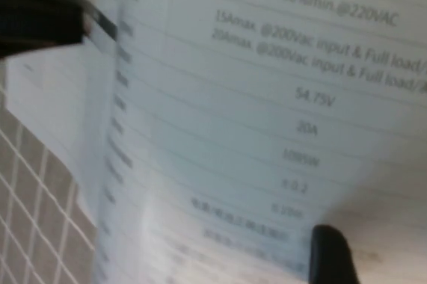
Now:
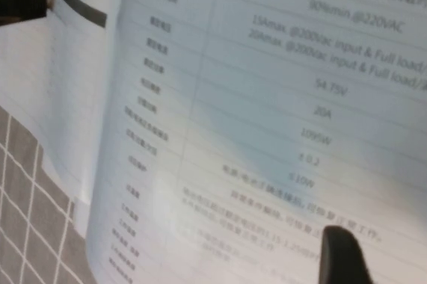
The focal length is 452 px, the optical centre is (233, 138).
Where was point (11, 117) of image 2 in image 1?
[47, 149]
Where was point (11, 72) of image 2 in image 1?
[47, 101]
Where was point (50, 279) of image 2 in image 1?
out of view
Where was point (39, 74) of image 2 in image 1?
[74, 104]
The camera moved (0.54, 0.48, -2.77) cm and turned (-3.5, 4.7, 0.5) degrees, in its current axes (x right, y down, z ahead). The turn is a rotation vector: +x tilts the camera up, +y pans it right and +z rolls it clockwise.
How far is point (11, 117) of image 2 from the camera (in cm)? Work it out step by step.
Match in image 1: (47, 149)
Lens distortion: small
Without the rotation = (47, 149) rotated by (3.5, -4.7, -0.5) degrees = (2, 123)
Parallax in x = 2 − 11 = -9 px, too small to triangulate
Depth ≈ 35.6 cm
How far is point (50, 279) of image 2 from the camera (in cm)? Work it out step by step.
Match in image 1: out of view, so can't triangulate
Depth ≈ 35.6 cm
